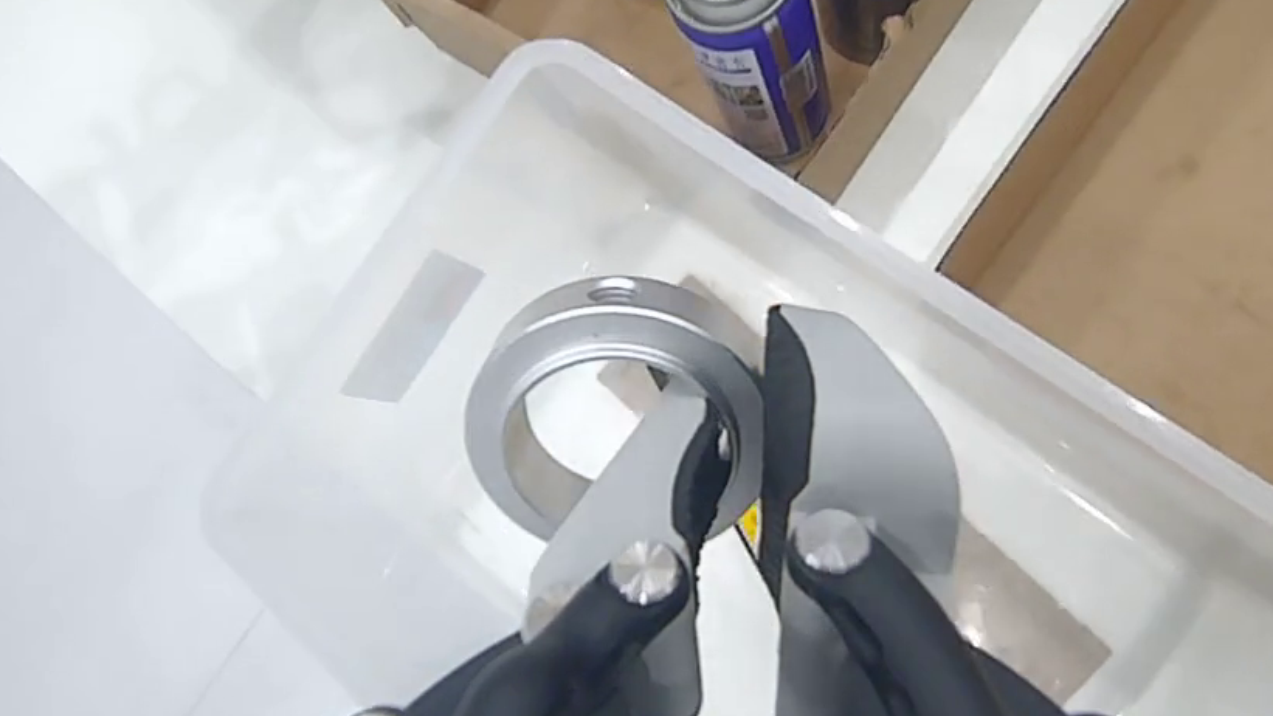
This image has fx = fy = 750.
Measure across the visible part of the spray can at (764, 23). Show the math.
Physical span ≈ 4.1 cm
Endpoints: (690, 42), (813, 11)
Apparent span = √((813 - 690)² + (42 - 11)²) = 127 px
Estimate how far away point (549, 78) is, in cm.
23.1
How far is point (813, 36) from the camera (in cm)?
25.0
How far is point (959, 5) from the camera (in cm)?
29.2
